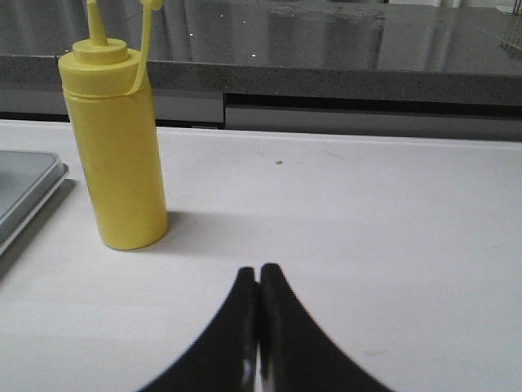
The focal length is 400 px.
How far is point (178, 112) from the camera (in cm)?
58.8
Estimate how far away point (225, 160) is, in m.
0.510
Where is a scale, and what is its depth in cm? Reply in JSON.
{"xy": [25, 193], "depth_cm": 37.3}
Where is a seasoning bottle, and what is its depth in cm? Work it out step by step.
Position in the image: (117, 147)
Endpoints: (110, 38), (115, 248)
Size in pixels = √((115 − 110)² + (248 − 38)²) = 210 px
Actual size ≈ 17.5 cm
Depth = focal length × actual size / size in pixels = 400 × 17.5 / 210 = 33.3 cm
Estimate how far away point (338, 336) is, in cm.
29.0
